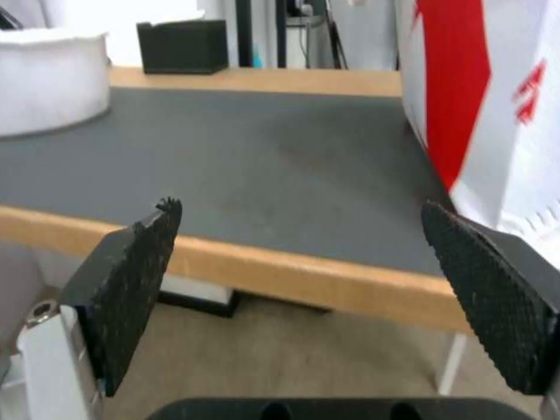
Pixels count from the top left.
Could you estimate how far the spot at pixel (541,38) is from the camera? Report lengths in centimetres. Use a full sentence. Measured from the camera, the spot at pixel (541,38) is 15.2 centimetres away.
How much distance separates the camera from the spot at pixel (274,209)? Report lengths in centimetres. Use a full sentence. From where the picture was taken, the spot at pixel (274,209) is about 27.6 centimetres away.
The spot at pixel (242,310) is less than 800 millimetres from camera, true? no
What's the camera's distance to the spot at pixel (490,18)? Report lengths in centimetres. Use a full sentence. Measured from the camera, the spot at pixel (490,18) is 17.1 centimetres away.
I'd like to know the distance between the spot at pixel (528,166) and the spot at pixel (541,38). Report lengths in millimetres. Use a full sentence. The spot at pixel (528,166) and the spot at pixel (541,38) sit about 55 millimetres from each other.
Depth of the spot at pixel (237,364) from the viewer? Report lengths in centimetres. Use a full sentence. The z-distance from the camera to the spot at pixel (237,364) is 106.8 centimetres.
